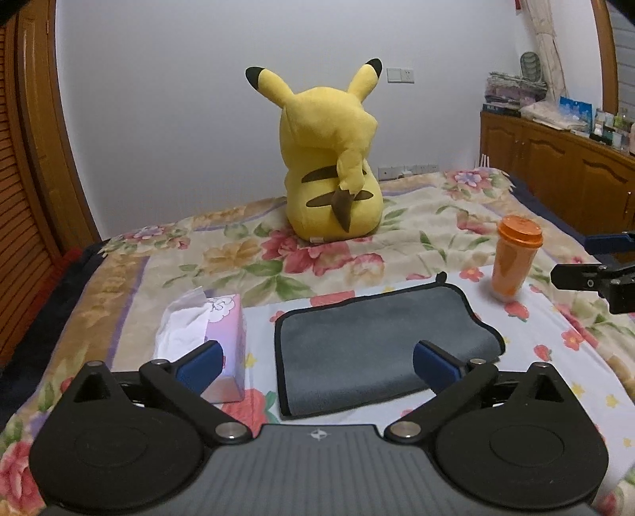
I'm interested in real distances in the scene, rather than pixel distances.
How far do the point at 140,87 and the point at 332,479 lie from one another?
176.7 centimetres

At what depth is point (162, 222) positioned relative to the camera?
5.148 feet

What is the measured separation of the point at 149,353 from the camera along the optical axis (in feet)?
1.381

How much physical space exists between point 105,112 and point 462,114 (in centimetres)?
212.8

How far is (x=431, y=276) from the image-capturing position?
0.545m

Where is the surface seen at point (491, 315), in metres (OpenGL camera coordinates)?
(0.274, -0.064, -0.415)

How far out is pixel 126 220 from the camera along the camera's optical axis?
4.933 feet

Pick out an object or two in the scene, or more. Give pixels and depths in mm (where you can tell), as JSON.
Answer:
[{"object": "tissue box", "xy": [210, 334]}, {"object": "grey towel", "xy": [377, 341], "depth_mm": 387}, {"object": "yellow Pikachu plush", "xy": [330, 167], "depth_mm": 615}, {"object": "flowered bedspread", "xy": [278, 258], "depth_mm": 651}, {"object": "wooden cabinet", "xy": [556, 167], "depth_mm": 1061}, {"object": "orange lidded cup", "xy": [514, 258], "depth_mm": 388}]

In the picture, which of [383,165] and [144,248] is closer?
[144,248]

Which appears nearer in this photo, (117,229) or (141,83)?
(141,83)

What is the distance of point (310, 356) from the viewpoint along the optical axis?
37.3 centimetres

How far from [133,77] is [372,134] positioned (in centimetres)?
142.5

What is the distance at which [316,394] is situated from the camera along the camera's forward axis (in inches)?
12.33

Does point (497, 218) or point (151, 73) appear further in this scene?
point (151, 73)

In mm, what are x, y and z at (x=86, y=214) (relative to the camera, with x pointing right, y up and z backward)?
(-1397, 359, -1320)

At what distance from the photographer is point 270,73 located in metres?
0.612

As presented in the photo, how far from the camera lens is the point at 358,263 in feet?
1.999

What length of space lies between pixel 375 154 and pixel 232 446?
1757mm
